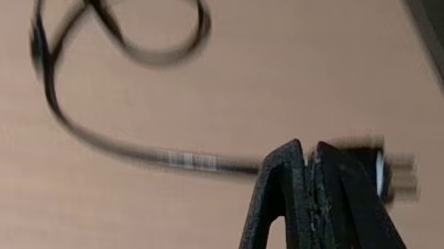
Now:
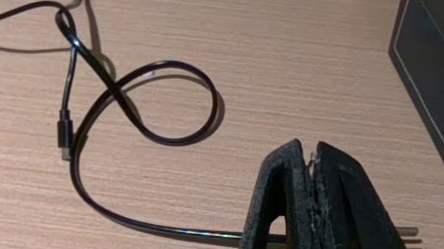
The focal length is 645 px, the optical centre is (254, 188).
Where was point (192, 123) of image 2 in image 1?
[177, 41]
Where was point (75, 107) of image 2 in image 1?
[49, 19]
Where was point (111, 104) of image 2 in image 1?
[89, 17]
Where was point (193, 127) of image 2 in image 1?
[179, 46]
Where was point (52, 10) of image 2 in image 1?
out of view
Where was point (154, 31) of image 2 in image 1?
out of view
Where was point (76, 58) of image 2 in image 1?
out of view
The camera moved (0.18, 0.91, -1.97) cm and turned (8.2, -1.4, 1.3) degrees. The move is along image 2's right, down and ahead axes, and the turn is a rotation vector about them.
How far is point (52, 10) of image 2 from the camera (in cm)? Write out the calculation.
Same point in image 1: out of view, so can't triangulate
Depth ≈ 47.7 cm
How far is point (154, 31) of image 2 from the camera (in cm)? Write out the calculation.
Same point in image 1: out of view, so can't triangulate
Depth ≈ 46.5 cm
